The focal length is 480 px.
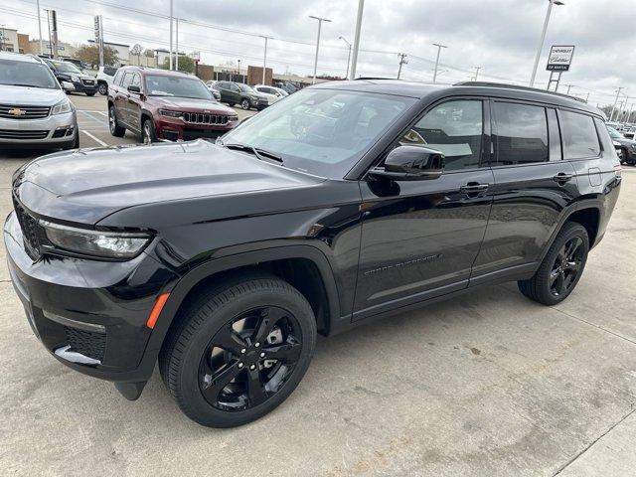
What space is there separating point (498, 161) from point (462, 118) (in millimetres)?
430

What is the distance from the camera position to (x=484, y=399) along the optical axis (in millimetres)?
2877

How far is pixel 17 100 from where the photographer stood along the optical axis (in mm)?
7391

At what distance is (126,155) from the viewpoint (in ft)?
9.06

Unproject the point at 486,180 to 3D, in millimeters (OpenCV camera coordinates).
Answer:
(1112, -384, 3166)

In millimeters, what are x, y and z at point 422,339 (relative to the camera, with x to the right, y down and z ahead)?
(769, 740, 3518)

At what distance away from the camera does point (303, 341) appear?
2.53m

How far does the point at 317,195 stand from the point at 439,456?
1.44 m

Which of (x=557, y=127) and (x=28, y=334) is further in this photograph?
(x=557, y=127)

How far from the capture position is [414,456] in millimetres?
2375

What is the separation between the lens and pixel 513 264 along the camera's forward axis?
3666 millimetres

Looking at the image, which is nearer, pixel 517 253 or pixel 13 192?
pixel 13 192

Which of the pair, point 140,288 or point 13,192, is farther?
point 13,192

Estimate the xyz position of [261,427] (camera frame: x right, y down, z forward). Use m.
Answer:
(-0.29, 0.98, 2.48)

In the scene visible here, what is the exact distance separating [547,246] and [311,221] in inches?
95.4

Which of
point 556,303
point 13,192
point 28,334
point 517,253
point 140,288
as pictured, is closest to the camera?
point 140,288

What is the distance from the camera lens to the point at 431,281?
310 cm

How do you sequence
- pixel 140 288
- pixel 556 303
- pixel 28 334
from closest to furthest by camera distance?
1. pixel 140 288
2. pixel 28 334
3. pixel 556 303

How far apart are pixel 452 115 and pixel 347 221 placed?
1147 mm

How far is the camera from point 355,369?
306cm

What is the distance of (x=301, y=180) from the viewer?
2480 millimetres

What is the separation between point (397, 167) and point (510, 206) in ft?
4.30

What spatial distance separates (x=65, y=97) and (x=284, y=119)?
6469 mm
